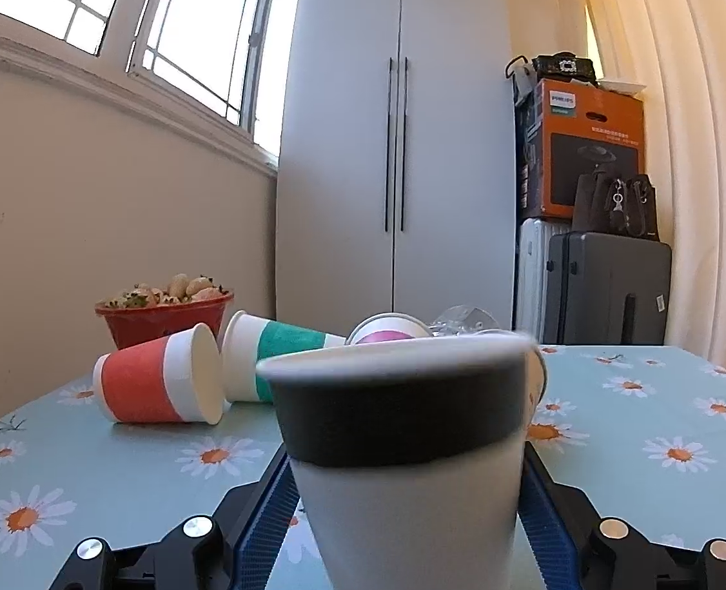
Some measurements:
The distance between the lens and the surface at [336, 364] is 76 millimetres.
A string stretched from the surface at [500, 318] to the surface at [385, 443] would measure 1632 millimetres.
Seen from the camera, the surface at [428, 120] lies at a depth of 1558 millimetres.
Between the surface at [646, 340] and the surface at [604, 427], the one closer to the camera is the surface at [604, 427].
The camera's distance to the surface at [385, 443] comes out to 72 millimetres.
From the viewpoint of this photo, the surface at [500, 318] is 1600 millimetres away.
